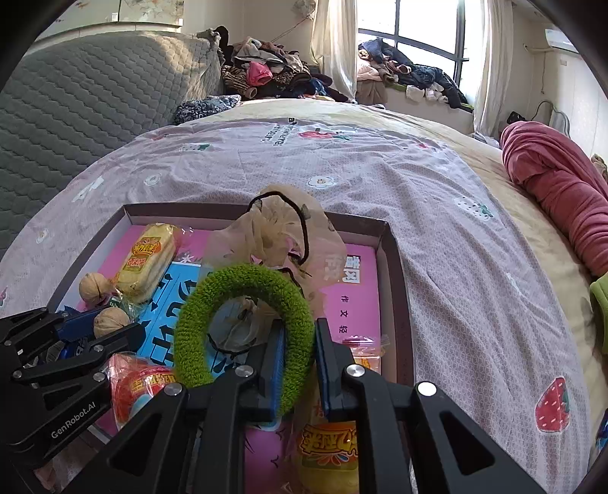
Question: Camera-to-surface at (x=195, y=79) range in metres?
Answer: That's 0.832 m.

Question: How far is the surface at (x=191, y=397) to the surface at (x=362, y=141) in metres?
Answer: roughly 0.516 m

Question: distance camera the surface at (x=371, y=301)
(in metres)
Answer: Close to 0.169 m.

